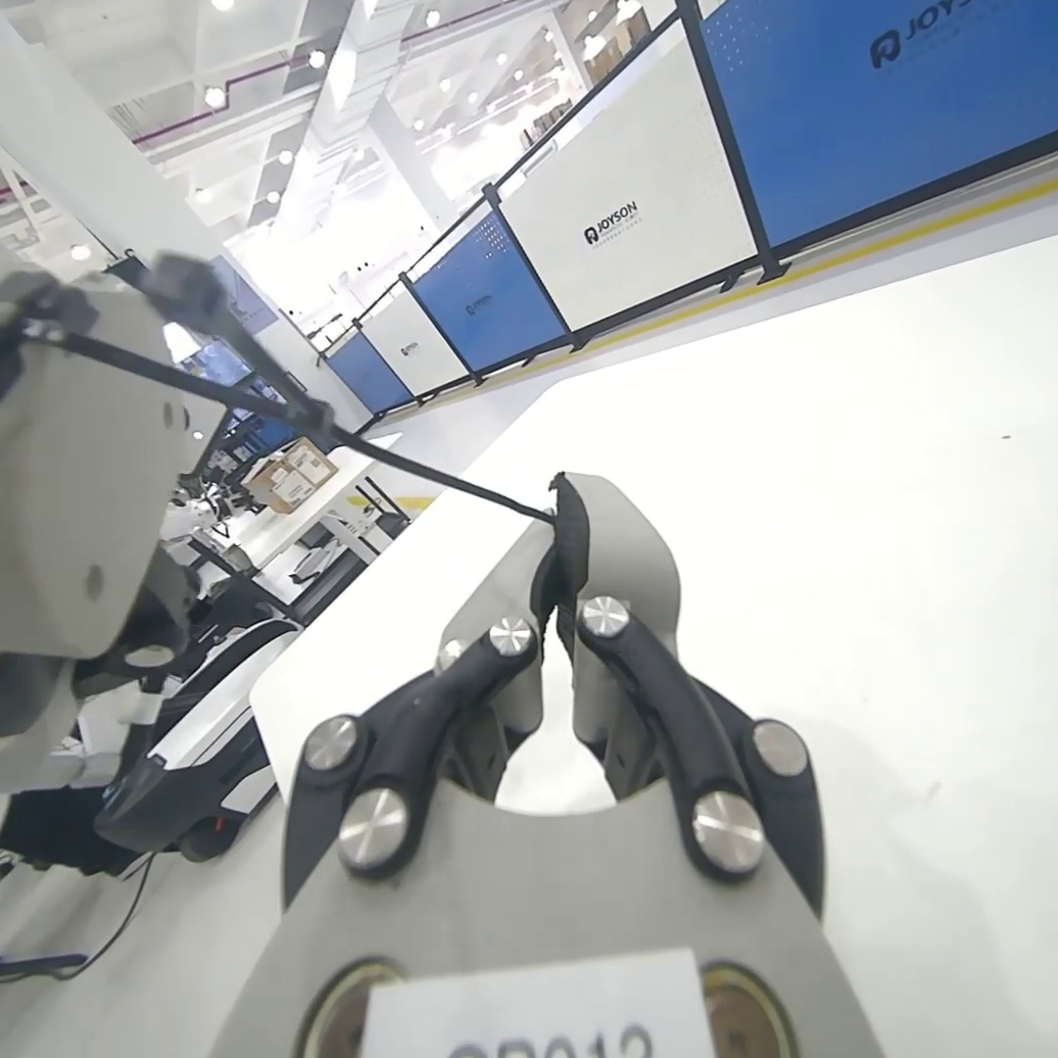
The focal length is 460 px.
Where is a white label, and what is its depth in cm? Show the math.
Pixel: (629, 1016)
Endpoints: (368, 1014), (705, 1014)
Size in the image = 705 - 368 = 337 px
True size: about 3.3 cm
Distance from the camera = focal length * true size / size in the image = 460 * 3.3 / 337 = 4.5 cm
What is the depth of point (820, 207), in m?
1.76
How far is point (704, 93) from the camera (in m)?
1.73
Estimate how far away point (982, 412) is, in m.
0.24
